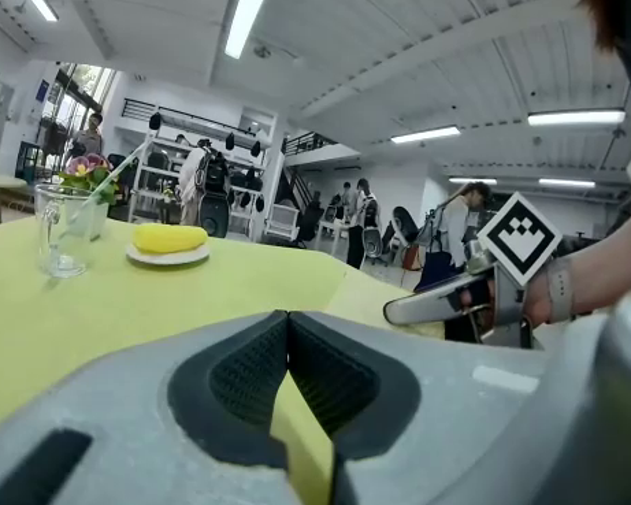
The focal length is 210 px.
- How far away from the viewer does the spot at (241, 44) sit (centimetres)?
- 137.8 cm
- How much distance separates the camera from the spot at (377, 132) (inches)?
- 151.6 in
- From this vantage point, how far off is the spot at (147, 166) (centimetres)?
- 222.3 cm
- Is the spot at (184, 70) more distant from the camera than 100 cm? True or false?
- True
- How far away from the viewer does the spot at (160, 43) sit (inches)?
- 57.8 in
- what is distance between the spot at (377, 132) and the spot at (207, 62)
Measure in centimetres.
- 350.1 cm
